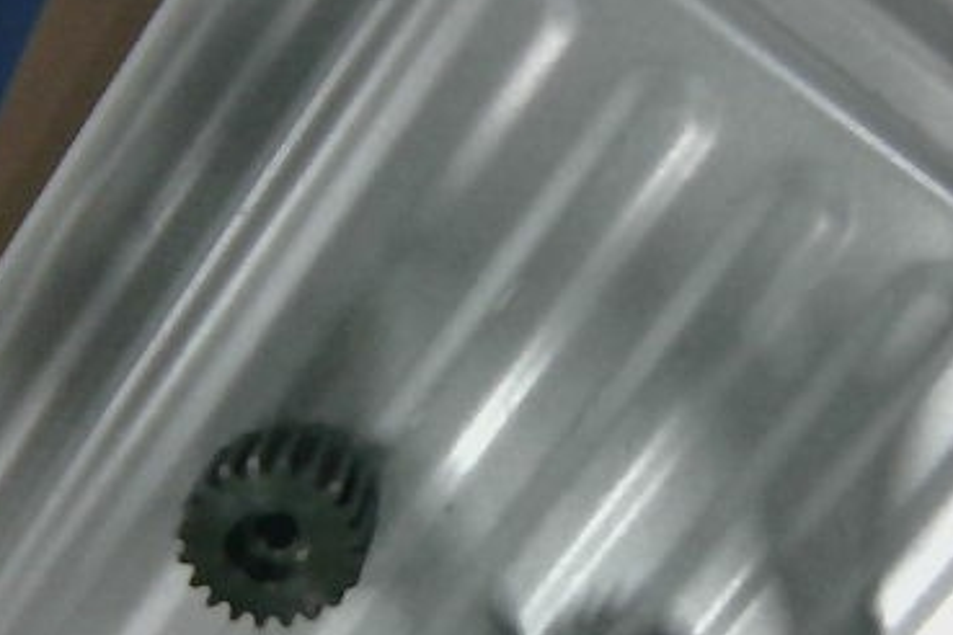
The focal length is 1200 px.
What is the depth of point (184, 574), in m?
0.150
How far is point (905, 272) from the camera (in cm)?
14.5
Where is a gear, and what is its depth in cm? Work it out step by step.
Pixel: (282, 509)
Opposite edges: (182, 525), (373, 525)
Span in the image = 373 - 182 = 191 px
Actual span ~ 2.1 cm
Distance from the camera = focal length * actual span / span in the image = 1200 * 2.1 / 191 = 13.2 cm
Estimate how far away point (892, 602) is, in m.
0.155
